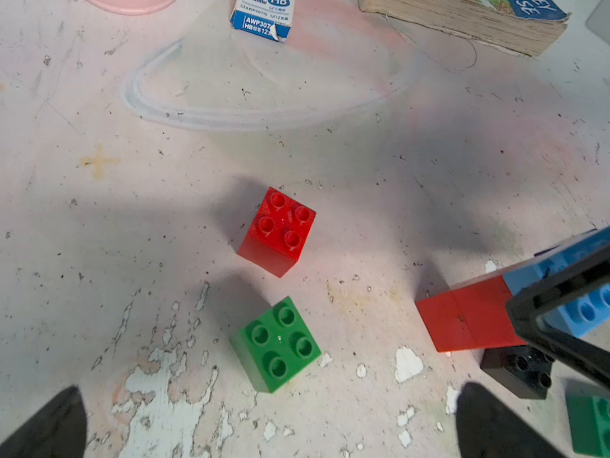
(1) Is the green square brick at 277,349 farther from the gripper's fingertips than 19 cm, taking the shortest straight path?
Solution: Nope.
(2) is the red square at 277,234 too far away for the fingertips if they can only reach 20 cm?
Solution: Nope.
